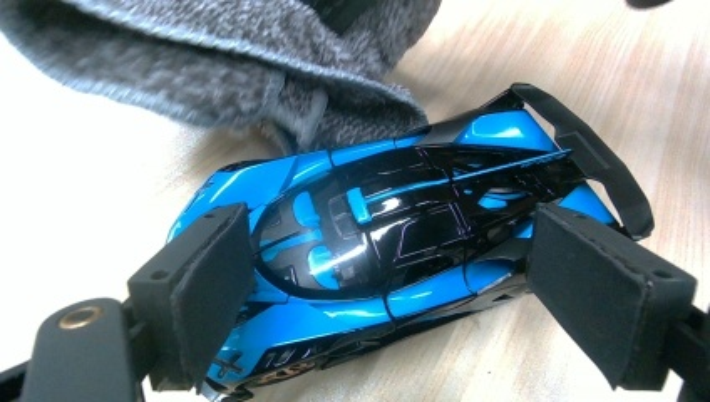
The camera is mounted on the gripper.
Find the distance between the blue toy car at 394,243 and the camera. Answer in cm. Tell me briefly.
The z-distance from the camera to the blue toy car at 394,243 is 10.0 centimeters.
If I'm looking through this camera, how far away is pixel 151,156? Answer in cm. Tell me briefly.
Seen from the camera, pixel 151,156 lies at a depth of 15.1 centimeters.
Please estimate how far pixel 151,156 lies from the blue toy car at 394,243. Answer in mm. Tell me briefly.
As the crow flies, pixel 151,156 to the blue toy car at 394,243 is 112 millimeters.
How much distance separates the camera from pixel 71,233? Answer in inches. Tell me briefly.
The z-distance from the camera to pixel 71,233 is 5.1 inches.
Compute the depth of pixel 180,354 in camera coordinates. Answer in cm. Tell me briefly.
The range from the camera to pixel 180,354 is 6.0 centimeters.
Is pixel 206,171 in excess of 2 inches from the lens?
yep
